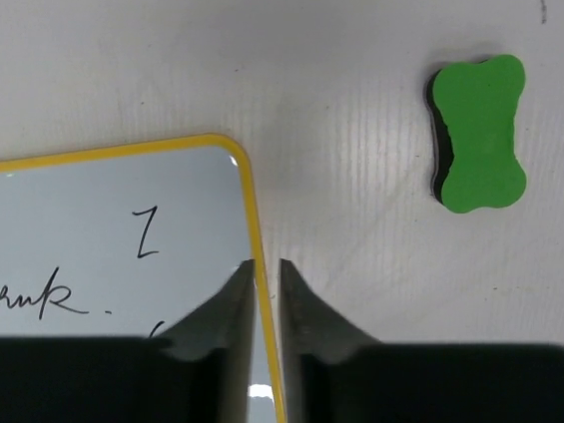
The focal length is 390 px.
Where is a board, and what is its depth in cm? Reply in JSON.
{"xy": [109, 240], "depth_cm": 23.3}
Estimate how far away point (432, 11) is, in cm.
18.7
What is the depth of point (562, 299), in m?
0.221
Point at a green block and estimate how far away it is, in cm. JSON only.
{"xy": [477, 96], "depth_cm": 18.2}
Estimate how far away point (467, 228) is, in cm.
21.4
